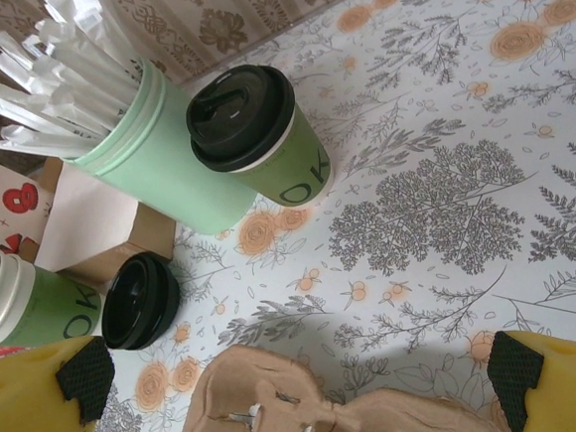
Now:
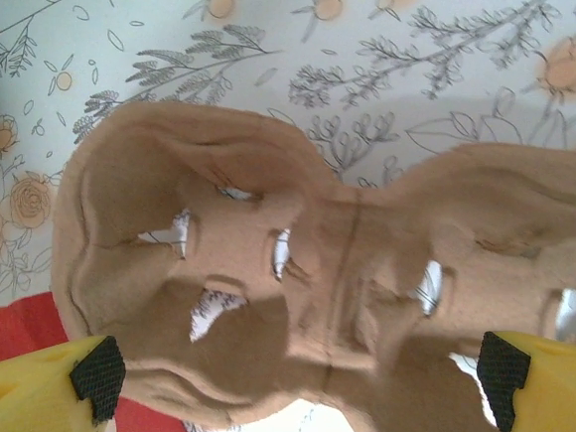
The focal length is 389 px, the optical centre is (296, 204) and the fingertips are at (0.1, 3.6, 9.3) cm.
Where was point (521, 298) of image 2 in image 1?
out of view
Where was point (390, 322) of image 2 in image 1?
out of view
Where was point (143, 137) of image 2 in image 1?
[240, 361]
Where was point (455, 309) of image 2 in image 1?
out of view
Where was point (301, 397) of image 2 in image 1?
out of view
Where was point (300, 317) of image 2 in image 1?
out of view
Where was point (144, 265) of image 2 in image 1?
out of view
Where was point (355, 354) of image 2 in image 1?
out of view
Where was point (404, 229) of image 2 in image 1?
[359, 431]
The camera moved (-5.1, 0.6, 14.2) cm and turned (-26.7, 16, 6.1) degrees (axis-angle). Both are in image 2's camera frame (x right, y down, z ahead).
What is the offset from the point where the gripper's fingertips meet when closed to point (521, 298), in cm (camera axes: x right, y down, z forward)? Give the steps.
Same point in image 1: out of view, so can't triangulate
Estimated depth ≈ 13.3 cm
Right of the camera = (x - centre x) * depth / focal length = (521 - 296) * 13.3 / 389 = 7.7 cm
Down from the camera = (y - centre y) * depth / focal length = (298 - 204) * 13.3 / 389 = 3.2 cm
From the fingertips = (right, down, depth) - fingertips = (7.7, 3.2, 13.3) - (0.1, 3.6, 9.3) = (7.6, -0.4, 4.0) cm
Between the fingers? no
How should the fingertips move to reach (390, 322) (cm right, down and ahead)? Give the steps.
Same point in image 1: out of view, so can't triangulate
Estimated depth ≈ 13.3 cm
Right of the camera = (x - centre x) * depth / focal length = (390 - 296) * 13.3 / 389 = 3.2 cm
Down from the camera = (y - centre y) * depth / focal length = (322 - 204) * 13.3 / 389 = 4.0 cm
From the fingertips = (right, down, depth) - fingertips = (3.2, 4.0, 13.3) - (0.1, 3.6, 9.3) = (3.1, 0.4, 4.0) cm
Between the fingers? no
